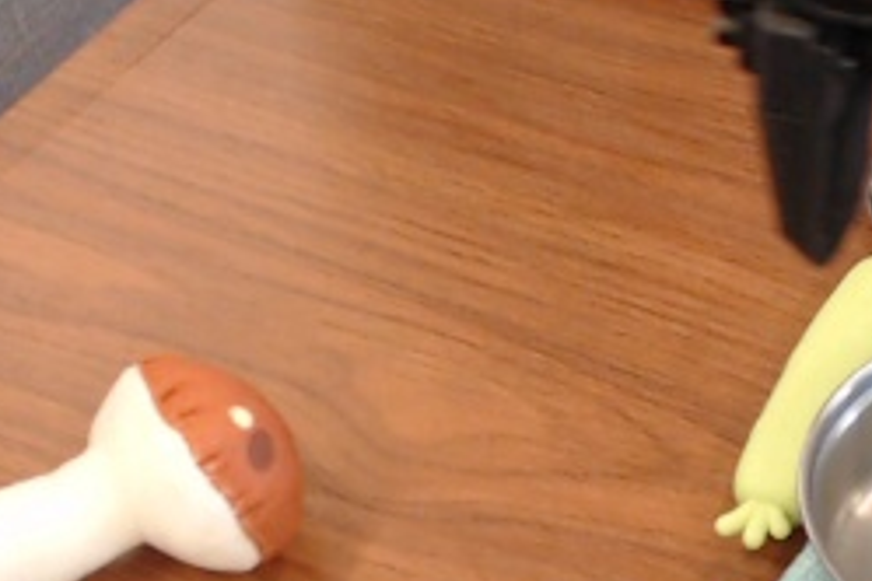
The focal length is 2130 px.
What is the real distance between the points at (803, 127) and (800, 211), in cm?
1.9
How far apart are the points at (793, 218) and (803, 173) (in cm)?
1.1
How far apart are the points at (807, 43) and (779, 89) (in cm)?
1.1
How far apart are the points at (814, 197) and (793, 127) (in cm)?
1.5
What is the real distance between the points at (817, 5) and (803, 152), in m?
0.027
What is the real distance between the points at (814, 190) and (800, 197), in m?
0.003
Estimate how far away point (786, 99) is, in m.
0.360
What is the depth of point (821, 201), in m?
0.374
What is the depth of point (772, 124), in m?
0.365
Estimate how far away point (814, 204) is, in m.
0.375
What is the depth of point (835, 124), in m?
0.363
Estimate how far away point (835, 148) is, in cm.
36.7
